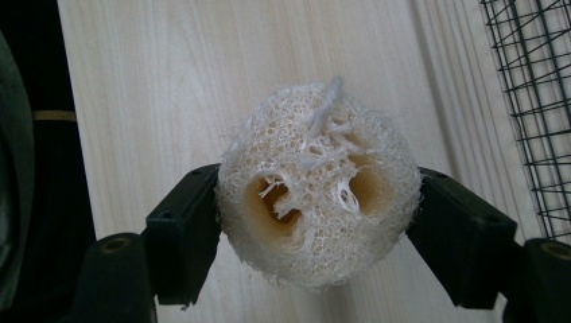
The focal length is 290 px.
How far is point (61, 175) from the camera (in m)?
0.274
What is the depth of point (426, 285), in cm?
15.7
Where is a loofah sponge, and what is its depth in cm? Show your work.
Position in the image: (318, 194)
Opposite edges: (251, 263), (379, 113)
Apparent size = √((379 - 251)² + (263 - 113)²) = 197 px
True size ≈ 5.6 cm
Depth = focal length × true size / apparent size = 290 × 5.6 / 197 = 8.2 cm
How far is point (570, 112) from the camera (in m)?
0.151
